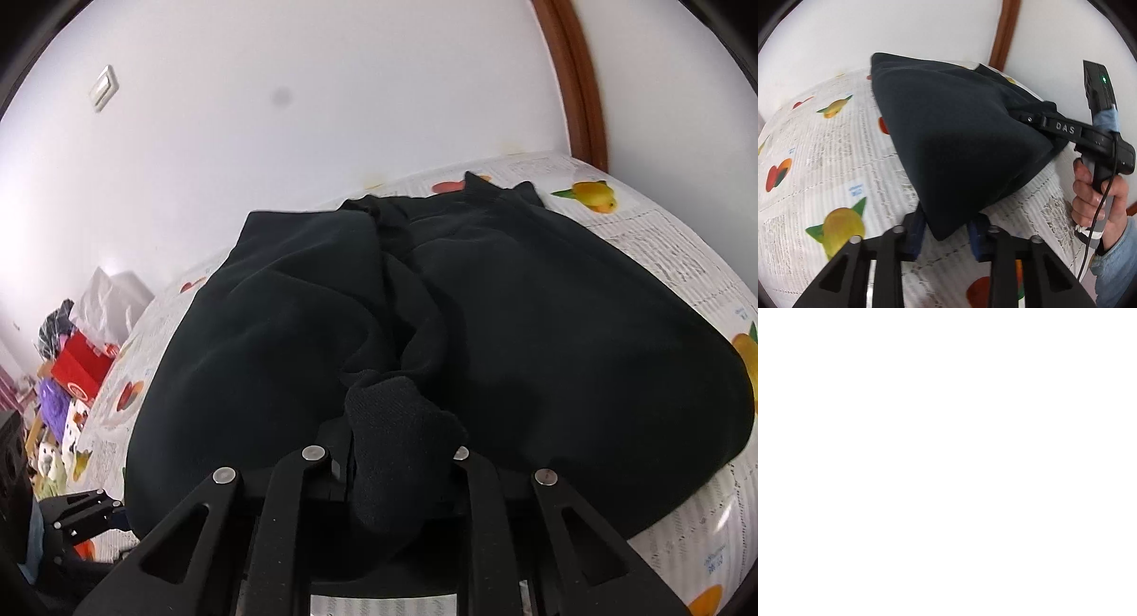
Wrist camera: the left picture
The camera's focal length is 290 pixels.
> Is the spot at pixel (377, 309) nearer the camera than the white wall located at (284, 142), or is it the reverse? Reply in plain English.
Checking the spot at pixel (377, 309) against the white wall located at (284, 142), the one with less depth is the spot at pixel (377, 309).
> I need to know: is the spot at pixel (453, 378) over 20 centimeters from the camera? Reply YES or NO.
NO
